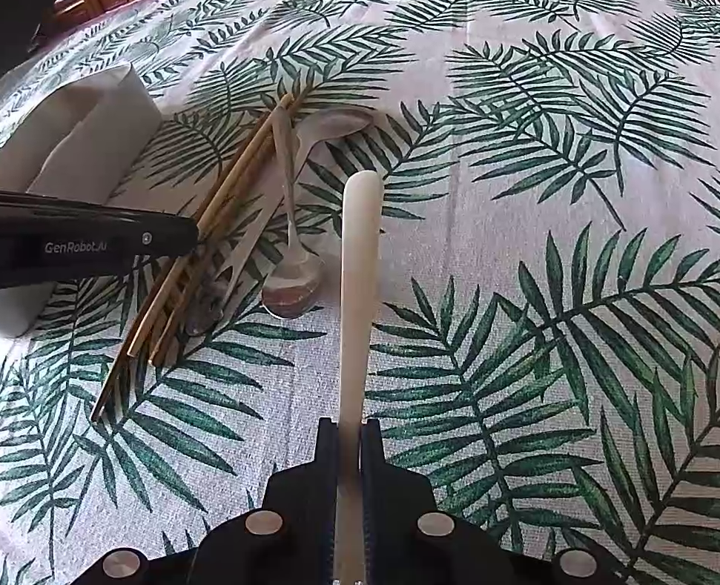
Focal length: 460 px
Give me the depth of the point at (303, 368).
7 inches

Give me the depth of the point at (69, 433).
7 inches

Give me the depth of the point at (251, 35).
15 inches

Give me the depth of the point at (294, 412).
6 inches

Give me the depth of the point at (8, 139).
11 inches

